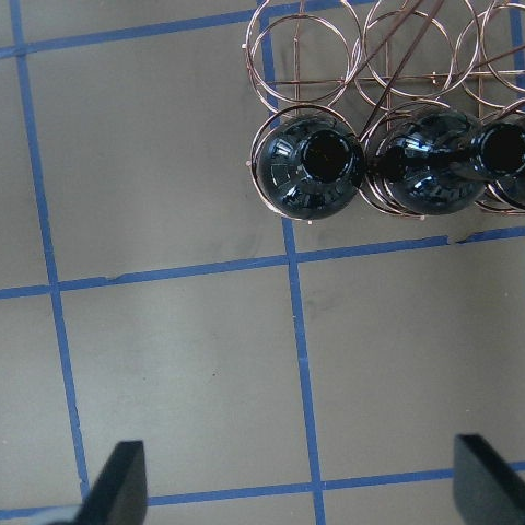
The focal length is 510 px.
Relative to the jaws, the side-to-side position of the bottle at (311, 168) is 14 mm right.
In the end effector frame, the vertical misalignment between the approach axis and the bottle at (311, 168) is 93 mm up.
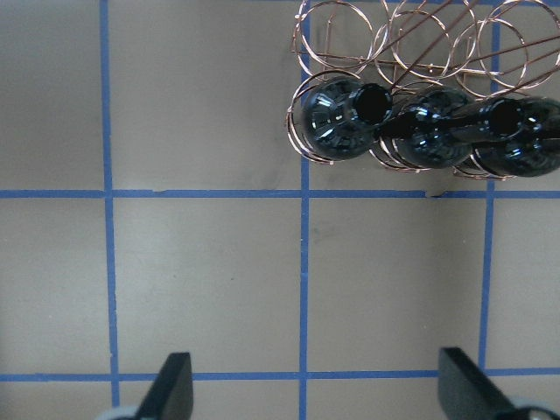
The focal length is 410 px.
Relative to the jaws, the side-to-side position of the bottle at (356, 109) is 34 mm right.
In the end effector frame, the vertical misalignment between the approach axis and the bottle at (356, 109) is 109 mm up.
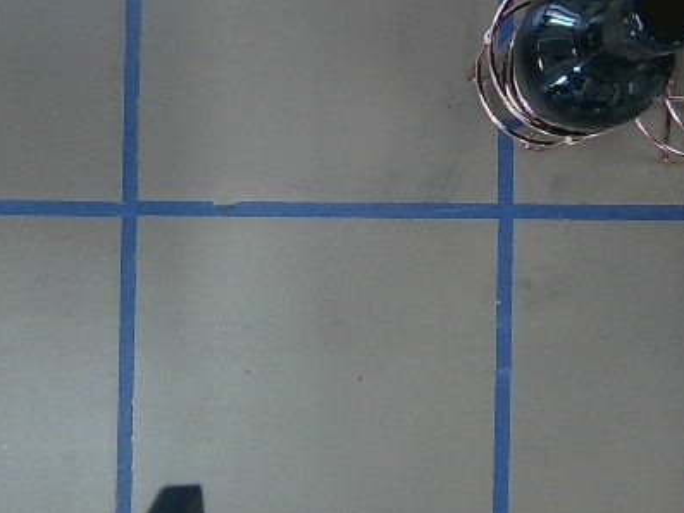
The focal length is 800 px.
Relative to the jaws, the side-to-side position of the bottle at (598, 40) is 73 mm right.
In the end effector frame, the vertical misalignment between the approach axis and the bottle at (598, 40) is 105 mm up.
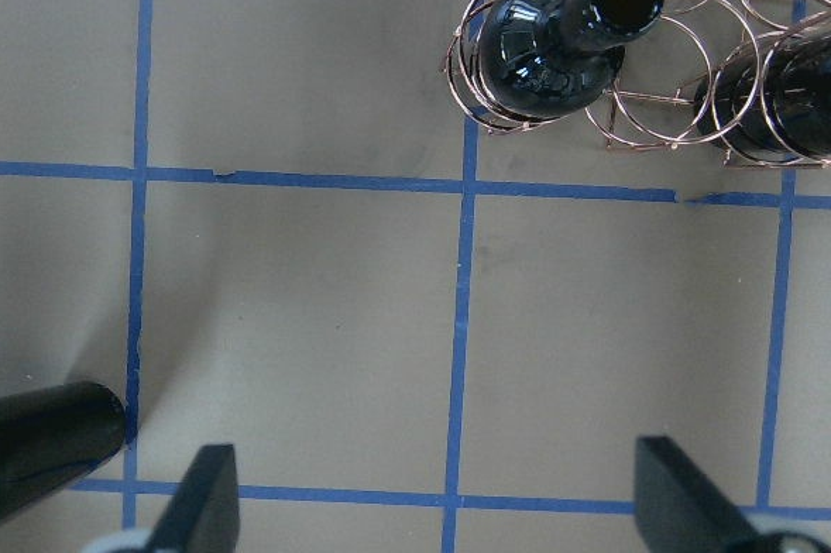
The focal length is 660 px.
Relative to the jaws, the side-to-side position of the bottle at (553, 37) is 63 mm right.
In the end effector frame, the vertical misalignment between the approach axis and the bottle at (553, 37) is 121 mm up.
